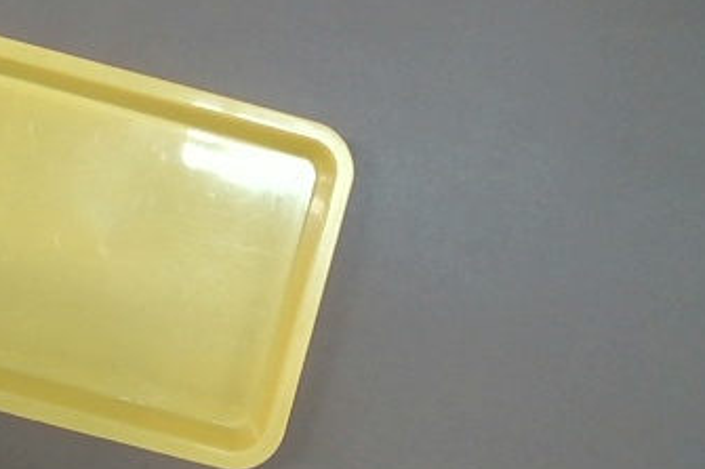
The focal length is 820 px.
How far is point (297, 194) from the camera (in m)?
0.62
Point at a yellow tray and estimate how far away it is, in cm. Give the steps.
Pixel: (106, 251)
Opposite edges: (52, 423), (144, 75)
Apparent size = sqrt((144 - 52)**2 + (423 - 75)**2) = 360 px
Physical size ~ 26.4 cm
Distance from the camera = focal length * physical size / apparent size = 820 * 26.4 / 360 = 60.1 cm
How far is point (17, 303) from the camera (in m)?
0.62
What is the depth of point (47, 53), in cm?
59.3
